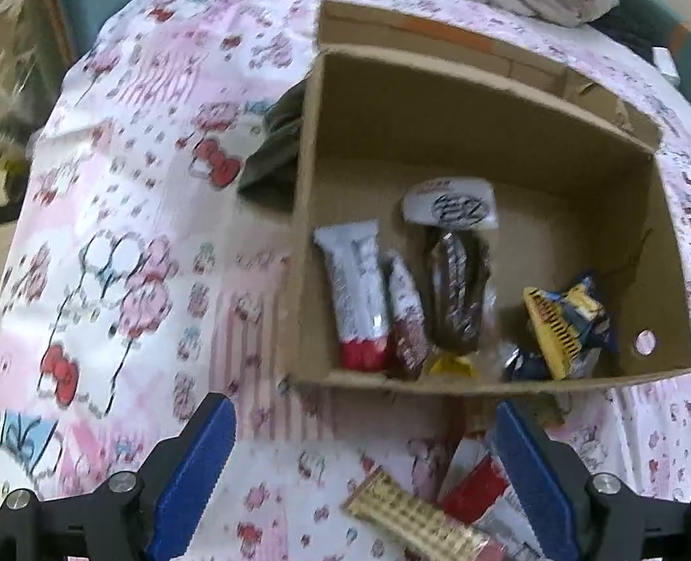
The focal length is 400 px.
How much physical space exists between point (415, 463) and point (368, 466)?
3.1 centimetres

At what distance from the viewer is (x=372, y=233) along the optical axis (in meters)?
0.280

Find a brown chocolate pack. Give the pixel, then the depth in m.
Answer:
(455, 281), 0.271 m

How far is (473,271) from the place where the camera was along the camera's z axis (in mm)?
274

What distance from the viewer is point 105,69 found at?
1.210 feet

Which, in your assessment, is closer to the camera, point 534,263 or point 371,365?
point 371,365

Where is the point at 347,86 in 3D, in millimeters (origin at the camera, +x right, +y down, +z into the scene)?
(0, -122, 232)

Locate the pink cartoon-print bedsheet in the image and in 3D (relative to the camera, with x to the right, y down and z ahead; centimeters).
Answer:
(114, 281), at (-16.7, -0.1, 25.5)

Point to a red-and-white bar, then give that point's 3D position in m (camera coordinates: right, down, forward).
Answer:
[355,294], at (0.006, 0.009, 0.260)

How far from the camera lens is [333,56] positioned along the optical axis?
20.8 cm

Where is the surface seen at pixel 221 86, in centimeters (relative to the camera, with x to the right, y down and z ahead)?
(-13.3, -20.7, 37.9)

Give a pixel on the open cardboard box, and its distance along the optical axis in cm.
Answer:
(667, 243), 24.0 cm

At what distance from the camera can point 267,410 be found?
0.771 ft

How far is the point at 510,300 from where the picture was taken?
294 millimetres

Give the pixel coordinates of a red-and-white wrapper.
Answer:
(475, 486)

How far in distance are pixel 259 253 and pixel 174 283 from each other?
66 mm

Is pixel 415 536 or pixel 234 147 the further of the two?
pixel 234 147

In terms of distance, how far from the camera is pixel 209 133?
33.9 centimetres

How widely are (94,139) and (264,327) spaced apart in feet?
0.867

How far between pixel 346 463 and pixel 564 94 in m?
0.439

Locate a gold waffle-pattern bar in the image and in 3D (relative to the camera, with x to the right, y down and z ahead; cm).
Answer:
(417, 522), at (4.0, 13.9, 19.7)

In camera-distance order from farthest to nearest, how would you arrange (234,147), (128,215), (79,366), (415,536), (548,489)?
(234,147)
(128,215)
(79,366)
(415,536)
(548,489)

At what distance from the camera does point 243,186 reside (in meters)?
0.301
